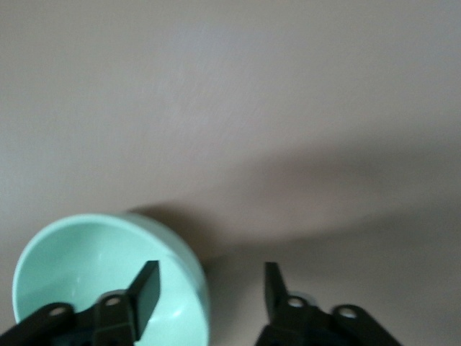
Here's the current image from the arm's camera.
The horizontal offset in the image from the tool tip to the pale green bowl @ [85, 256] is 10.3 centimeters to the left.
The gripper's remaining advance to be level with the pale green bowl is 5.1 centimeters.
